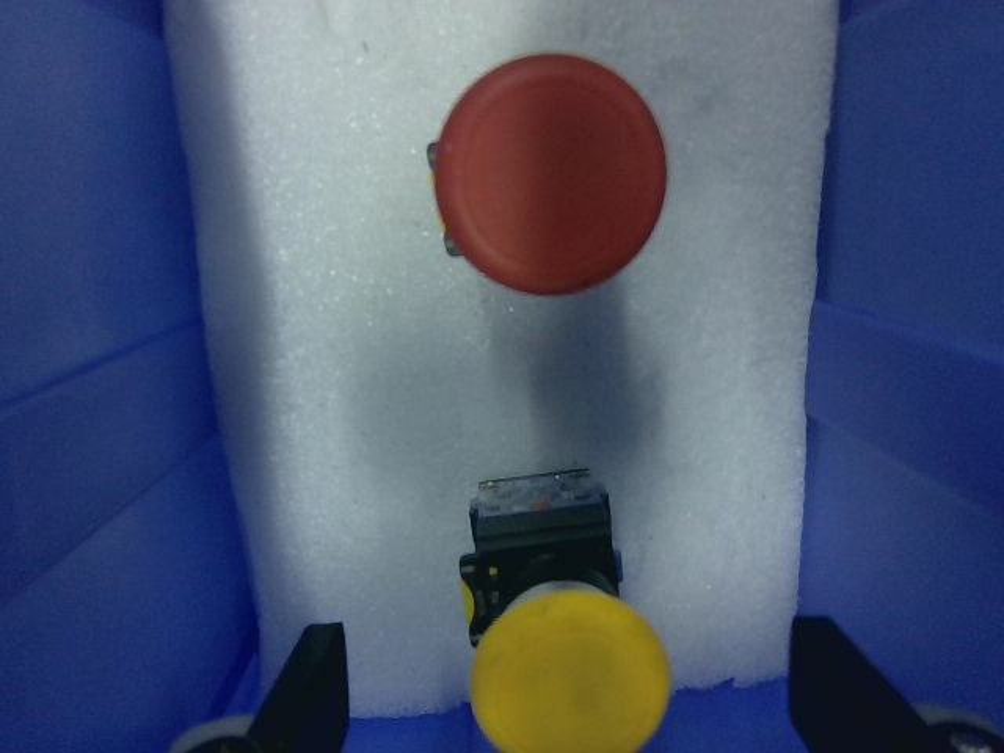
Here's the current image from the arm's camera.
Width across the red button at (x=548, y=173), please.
about 3.7 centimeters
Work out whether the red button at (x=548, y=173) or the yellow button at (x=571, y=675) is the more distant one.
the yellow button
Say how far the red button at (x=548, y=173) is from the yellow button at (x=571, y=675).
about 9.1 centimeters
